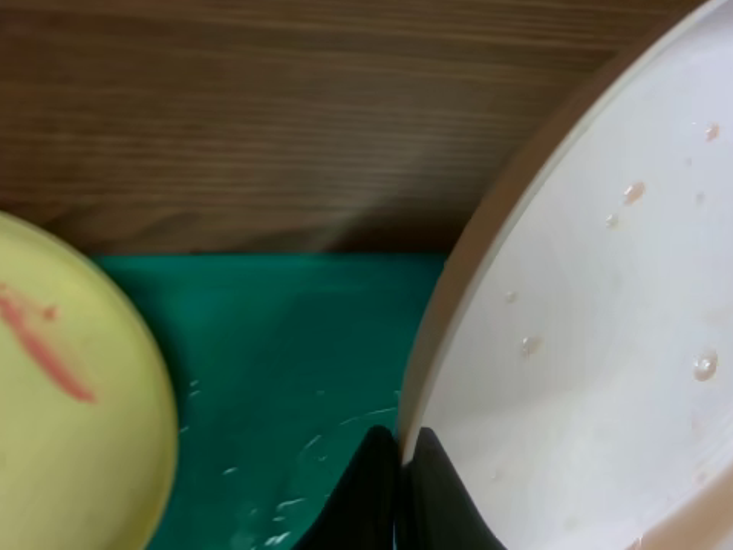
more distant: the spot at (527, 463) or the spot at (132, 491) ... the spot at (132, 491)
true distance the spot at (126, 236) to the spot at (527, 463) ... 0.202m
farther from lens, the spot at (490, 75) or the spot at (516, 354) ... the spot at (490, 75)
the spot at (126, 236) range from camera ... 0.235m
